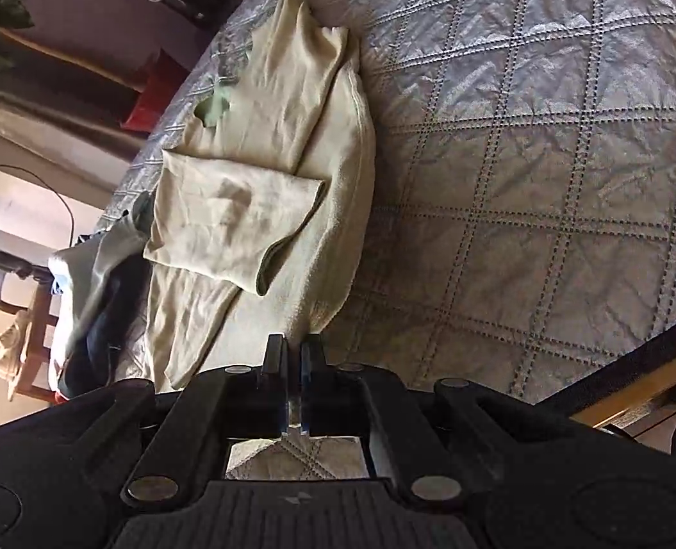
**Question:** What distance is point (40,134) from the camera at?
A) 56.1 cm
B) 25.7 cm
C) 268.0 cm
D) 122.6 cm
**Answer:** D

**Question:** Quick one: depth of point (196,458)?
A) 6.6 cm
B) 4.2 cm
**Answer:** A

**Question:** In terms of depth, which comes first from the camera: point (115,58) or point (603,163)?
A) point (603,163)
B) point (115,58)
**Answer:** A

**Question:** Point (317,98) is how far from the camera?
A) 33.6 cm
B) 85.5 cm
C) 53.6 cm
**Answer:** A

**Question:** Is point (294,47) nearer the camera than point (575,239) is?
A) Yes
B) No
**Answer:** B

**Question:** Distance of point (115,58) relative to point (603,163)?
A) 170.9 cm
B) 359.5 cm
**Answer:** A

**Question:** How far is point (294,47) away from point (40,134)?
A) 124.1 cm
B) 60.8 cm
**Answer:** A

